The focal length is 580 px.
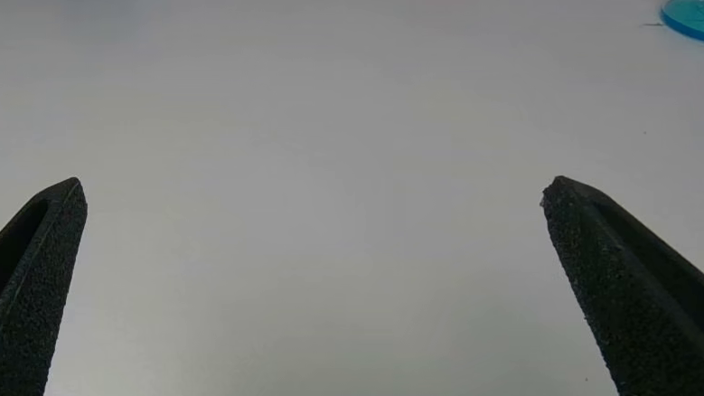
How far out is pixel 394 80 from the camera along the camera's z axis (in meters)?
0.400

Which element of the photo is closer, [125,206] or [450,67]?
[125,206]

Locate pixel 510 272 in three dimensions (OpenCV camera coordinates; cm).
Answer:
(7.2, 3.5, 28.0)

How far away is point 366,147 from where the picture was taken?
0.341 meters

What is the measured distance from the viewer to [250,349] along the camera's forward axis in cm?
23.6

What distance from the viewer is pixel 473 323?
25.7 cm

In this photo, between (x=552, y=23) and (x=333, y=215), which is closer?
(x=333, y=215)

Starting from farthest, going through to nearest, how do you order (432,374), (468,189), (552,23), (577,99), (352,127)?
(552,23) > (577,99) > (352,127) > (468,189) > (432,374)

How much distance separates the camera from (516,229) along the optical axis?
0.302 meters

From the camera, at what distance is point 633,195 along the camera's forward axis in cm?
32.9

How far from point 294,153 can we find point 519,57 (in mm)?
195

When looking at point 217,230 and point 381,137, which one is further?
point 381,137

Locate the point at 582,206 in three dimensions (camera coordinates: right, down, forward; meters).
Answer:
(0.042, 0.002, 0.113)

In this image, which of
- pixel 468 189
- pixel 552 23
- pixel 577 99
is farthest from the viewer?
pixel 552 23

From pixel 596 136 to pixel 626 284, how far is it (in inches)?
11.44

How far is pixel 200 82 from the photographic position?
380 millimetres

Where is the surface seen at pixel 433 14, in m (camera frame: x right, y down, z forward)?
(0.062, -0.145, 0.477)

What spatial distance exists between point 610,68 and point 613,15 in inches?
3.48

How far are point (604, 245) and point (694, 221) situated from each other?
248 mm

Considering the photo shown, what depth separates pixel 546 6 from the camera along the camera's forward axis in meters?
0.499

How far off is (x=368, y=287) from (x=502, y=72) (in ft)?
0.708

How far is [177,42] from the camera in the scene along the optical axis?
41.8 cm

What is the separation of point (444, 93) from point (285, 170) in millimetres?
129
